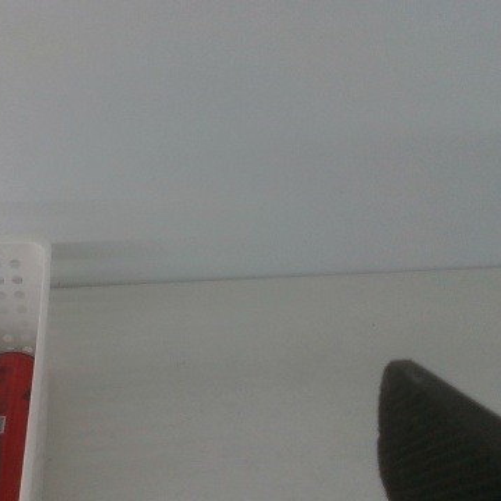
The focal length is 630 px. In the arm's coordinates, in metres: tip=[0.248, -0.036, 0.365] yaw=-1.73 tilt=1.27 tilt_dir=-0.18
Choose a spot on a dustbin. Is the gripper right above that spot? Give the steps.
Dustbin: pixel (22, 299)
Going straight down, the gripper lands: below the image
Error right in the image ≈ -0.114 m
Error up in the image ≈ 0.321 m
Image right, in the arm's axes = (cos(yaw), sin(yaw)) = (cos(-1.73), sin(-1.73)) = (-0.159, -0.987)
Image up, in the arm's axes = (-sin(yaw), cos(yaw)) = (0.987, -0.159)
Move = error right × image right + error up × image up = -0.114 × (-0.159, -0.987) + 0.321 × (0.987, -0.159) = (0.335, 0.061) m
New position = tip + move = (0.248, -0.036) + (0.335, 0.061) = (0.583, 0.025) m
Length of the move = √(0.335² + 0.061²) = 0.341 m
Lined up (within 0.02 m)? 0.341 ≥ 0.02, so no
